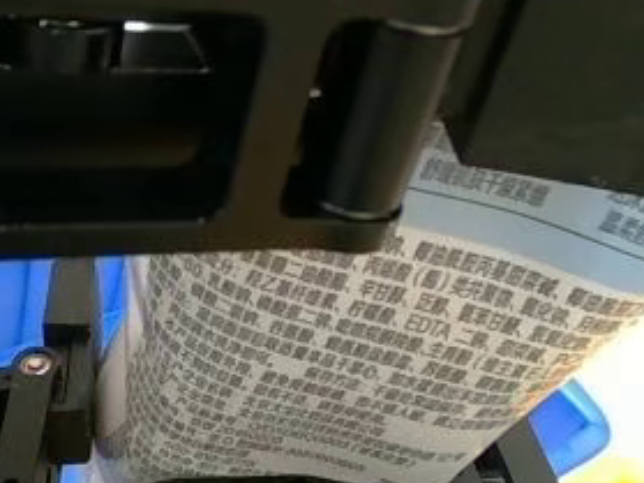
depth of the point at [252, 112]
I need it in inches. 2.6
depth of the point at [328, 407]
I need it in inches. 4.5
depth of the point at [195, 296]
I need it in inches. 4.0
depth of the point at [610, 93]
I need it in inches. 2.6
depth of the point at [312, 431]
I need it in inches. 4.6
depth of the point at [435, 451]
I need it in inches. 4.7
